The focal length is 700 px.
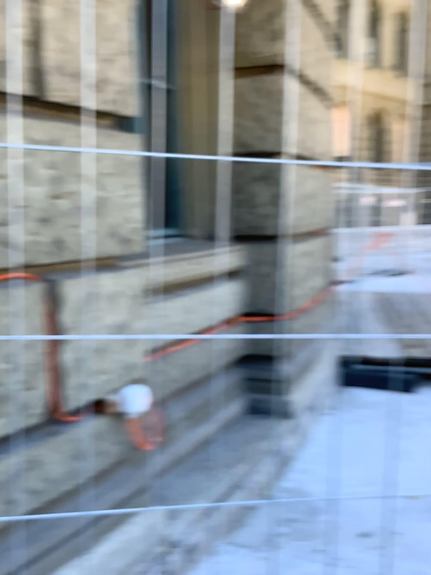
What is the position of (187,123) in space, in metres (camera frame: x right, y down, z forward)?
(-0.17, -1.00, 4.31)

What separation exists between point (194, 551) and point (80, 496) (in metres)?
0.84

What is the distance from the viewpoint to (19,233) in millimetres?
2139

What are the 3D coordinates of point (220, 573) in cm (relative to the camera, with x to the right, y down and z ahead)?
(2, 124, 298)

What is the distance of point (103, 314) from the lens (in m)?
2.56

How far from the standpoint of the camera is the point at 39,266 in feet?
7.29

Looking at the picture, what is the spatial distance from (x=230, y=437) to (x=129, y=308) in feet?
4.47

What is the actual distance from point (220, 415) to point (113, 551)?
5.27 feet

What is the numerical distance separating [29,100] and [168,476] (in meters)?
1.84

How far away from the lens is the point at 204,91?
4.28 m

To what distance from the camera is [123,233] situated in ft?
8.64

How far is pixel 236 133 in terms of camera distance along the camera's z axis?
4.41 metres

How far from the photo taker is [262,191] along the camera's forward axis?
4577 millimetres

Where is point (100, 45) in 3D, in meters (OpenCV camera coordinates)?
(-0.42, -0.88, 2.57)

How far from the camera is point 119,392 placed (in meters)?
2.67

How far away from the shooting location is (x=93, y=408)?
2546 mm
